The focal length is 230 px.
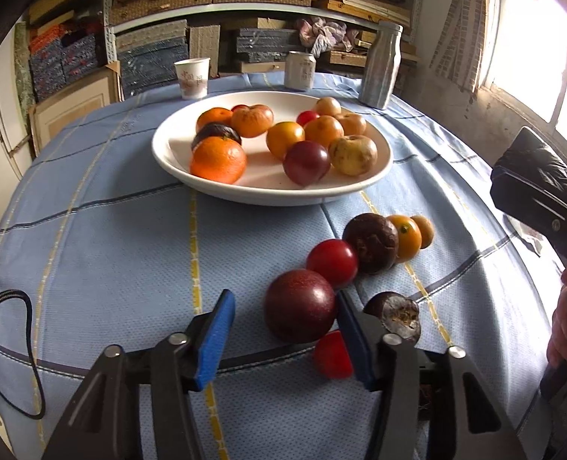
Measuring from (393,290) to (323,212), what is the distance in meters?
0.085

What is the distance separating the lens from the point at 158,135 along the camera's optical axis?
197mm

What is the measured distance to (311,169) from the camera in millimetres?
177

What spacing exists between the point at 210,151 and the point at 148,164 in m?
0.123

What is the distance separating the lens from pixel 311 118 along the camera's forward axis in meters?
0.252

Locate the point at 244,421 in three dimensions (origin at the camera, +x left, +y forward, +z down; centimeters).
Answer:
(2.0, 8.8, 10.0)

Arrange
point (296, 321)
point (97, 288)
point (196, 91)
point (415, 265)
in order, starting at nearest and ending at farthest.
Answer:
1. point (296, 321)
2. point (97, 288)
3. point (415, 265)
4. point (196, 91)

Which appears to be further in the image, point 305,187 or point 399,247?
point 305,187

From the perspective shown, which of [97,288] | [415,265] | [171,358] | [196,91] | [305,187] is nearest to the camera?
[171,358]

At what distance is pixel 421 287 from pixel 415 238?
4.1cm

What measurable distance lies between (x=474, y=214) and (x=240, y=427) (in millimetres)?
319

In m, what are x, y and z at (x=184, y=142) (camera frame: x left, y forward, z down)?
(0.112, 0.232, -0.100)

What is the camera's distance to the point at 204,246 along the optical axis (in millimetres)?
159

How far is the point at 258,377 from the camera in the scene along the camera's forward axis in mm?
106

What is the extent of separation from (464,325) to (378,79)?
1.535 ft

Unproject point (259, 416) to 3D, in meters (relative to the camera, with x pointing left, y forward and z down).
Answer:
(0.013, 0.091, 0.097)

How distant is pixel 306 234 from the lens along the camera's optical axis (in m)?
0.175

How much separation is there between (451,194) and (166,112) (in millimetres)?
461

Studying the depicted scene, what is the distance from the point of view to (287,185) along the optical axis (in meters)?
0.191

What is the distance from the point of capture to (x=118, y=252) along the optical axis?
0.148m

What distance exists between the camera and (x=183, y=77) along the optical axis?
0.342 metres

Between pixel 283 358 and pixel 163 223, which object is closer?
pixel 283 358

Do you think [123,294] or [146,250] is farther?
[146,250]
